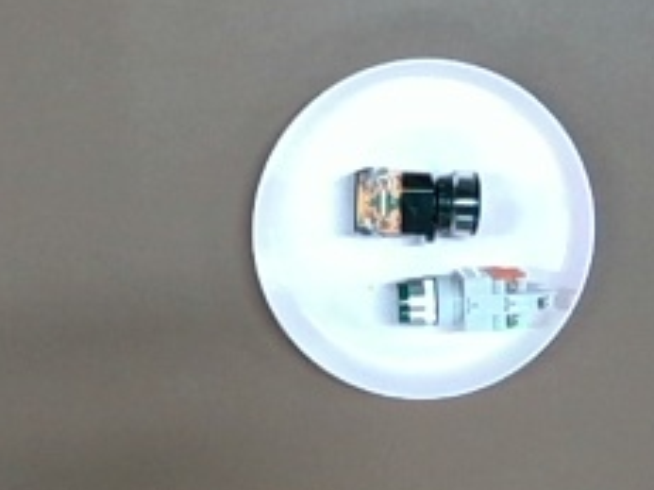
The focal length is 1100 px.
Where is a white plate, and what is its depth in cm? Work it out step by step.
Location: (426, 111)
Edge pixels: (253, 229), (593, 229)
Size in pixels = 593 − 253 = 340 px
Physical size ≈ 18.6 cm
Depth = focal length × physical size ÷ size in pixels = 1100 × 18.6 ÷ 340 = 60.2 cm
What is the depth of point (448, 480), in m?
0.632
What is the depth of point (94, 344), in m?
0.624
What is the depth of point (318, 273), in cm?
61.2
